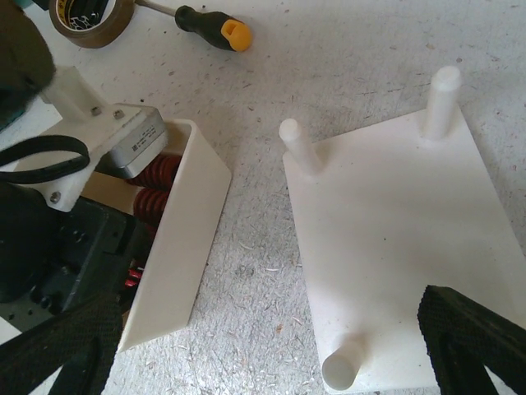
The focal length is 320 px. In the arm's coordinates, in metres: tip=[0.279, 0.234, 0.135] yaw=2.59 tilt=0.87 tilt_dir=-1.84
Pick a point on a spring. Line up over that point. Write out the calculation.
Spring: at (158, 176)
Where the gripper would land: (324, 311)
Offset right in the image ≈ -0.103 m
Offset up in the image ≈ 0.087 m
Image right, in the arm's axes = (cos(yaw), sin(yaw)) = (cos(2.59), sin(2.59)) = (-0.852, 0.524)
Image up, in the arm's axes = (-sin(yaw), cos(yaw)) = (-0.524, -0.852)
Move = offset right × image right + offset up × image up = -0.103 × (-0.852, 0.524) + 0.087 × (-0.524, -0.852) = (0.042, -0.128) m
New position = tip + move = (0.279, 0.234) + (0.042, -0.128) = (0.321, 0.106) m
Length of the move = √(0.042² + (-0.128)²) = 0.135 m
Already lined up (within 0.02 m)? 0.135 ≥ 0.02, so no
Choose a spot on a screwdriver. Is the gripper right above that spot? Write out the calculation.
Screwdriver: at (222, 30)
Where the gripper would land: (324, 311)
Offset right in the image ≈ -0.071 m
Offset up in the image ≈ 0.232 m
Image right, in the arm's axes = (cos(yaw), sin(yaw)) = (cos(2.59), sin(2.59)) = (-0.852, 0.524)
Image up, in the arm's axes = (-sin(yaw), cos(yaw)) = (-0.524, -0.852)
Move = offset right × image right + offset up × image up = -0.071 × (-0.852, 0.524) + 0.232 × (-0.524, -0.852) = (-0.061, -0.235) m
New position = tip + move = (0.279, 0.234) + (-0.061, -0.235) = (0.218, -0.001) m
Length of the move = √((-0.061)² + (-0.235)²) = 0.243 m
Lined up (within 0.02 m)? 0.243 ≥ 0.02, so no
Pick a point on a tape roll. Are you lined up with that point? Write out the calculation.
Tape roll: at (97, 36)
Where the gripper would land: (324, 311)
Offset right in the image ≈ -0.241 m
Offset up in the image ≈ 0.299 m
Image right, in the arm's axes = (cos(yaw), sin(yaw)) = (cos(2.59), sin(2.59)) = (-0.852, 0.524)
Image up, in the arm's axes = (-sin(yaw), cos(yaw)) = (-0.524, -0.852)
Move = offset right × image right + offset up × image up = -0.241 × (-0.852, 0.524) + 0.299 × (-0.524, -0.852) = (0.049, -0.381) m
New position = tip + move = (0.279, 0.234) + (0.049, -0.381) = (0.328, -0.147) m
Length of the move = √(0.049² + (-0.381)²) = 0.384 m
Lined up (within 0.02 m)? 0.384 ≥ 0.02, so no
